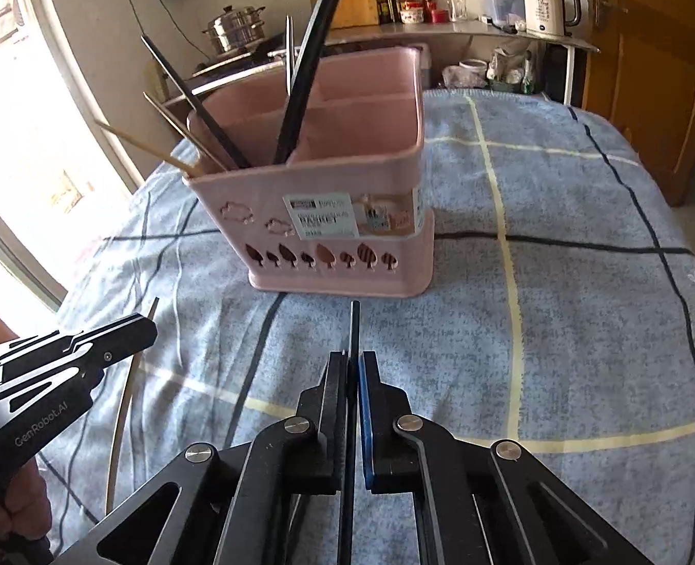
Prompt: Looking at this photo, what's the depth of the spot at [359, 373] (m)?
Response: 0.109 m

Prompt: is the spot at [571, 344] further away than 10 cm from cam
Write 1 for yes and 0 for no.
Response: 1

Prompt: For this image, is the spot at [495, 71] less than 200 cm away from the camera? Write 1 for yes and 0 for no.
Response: 1

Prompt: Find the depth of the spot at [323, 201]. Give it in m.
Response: 0.167 m

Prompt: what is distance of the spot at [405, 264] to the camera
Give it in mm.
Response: 200 mm

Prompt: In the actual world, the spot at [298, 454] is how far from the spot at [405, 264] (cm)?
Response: 14.9 cm

